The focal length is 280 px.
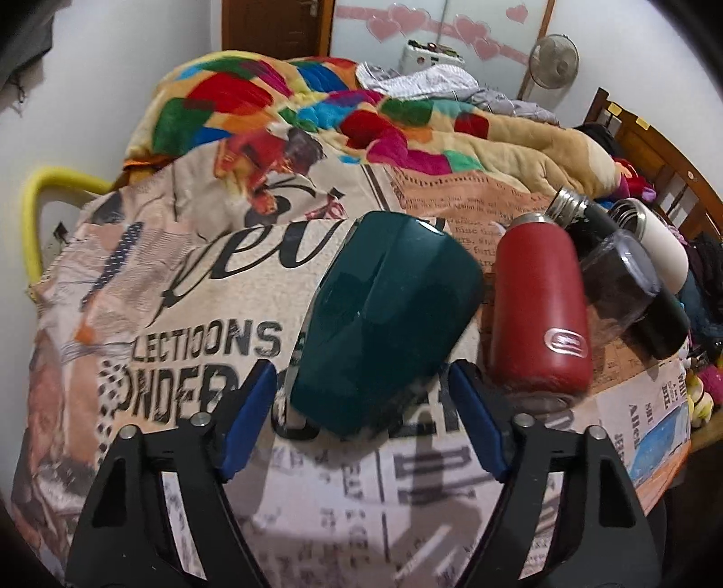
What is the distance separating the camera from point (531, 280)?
0.128m

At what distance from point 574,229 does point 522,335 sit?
143mm

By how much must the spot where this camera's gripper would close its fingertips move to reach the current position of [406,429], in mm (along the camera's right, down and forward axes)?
(24, 38, 3)

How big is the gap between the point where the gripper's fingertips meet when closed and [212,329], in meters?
0.096

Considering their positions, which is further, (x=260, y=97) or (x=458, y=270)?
(x=260, y=97)

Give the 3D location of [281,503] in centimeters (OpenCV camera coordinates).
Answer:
(-4.1, 10.6, 10.5)

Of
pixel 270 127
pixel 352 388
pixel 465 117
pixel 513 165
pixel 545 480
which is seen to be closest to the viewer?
pixel 545 480

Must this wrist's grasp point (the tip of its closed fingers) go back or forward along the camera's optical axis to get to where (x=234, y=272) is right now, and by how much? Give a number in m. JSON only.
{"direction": "forward", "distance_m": 0.045}

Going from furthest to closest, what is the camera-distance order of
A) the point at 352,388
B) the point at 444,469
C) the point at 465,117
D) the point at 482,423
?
the point at 465,117
the point at 444,469
the point at 352,388
the point at 482,423

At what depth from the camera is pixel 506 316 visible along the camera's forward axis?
0.130 meters

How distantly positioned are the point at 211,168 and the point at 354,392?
1.240ft

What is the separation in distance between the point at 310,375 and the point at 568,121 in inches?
82.34

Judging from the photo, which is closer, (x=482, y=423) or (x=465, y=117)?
(x=482, y=423)

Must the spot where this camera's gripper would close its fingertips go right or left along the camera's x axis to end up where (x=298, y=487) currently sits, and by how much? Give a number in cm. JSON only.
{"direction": "left", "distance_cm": 3.2}

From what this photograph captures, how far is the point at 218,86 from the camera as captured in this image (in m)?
0.369

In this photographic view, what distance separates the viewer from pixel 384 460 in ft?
0.405

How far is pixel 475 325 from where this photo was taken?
0.164 m

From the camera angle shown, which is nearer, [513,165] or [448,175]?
[448,175]

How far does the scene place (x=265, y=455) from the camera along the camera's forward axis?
118 mm

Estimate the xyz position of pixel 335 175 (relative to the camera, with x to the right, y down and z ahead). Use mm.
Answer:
(-33, -148, 333)

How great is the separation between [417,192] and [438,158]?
0.150 metres

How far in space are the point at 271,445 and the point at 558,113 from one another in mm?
2213

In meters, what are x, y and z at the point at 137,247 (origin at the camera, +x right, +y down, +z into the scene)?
(-0.315, -0.062, 0.291)

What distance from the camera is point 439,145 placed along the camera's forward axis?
482 mm

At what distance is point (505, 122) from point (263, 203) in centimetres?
59.1

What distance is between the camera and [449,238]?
99mm

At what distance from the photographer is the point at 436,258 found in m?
0.098
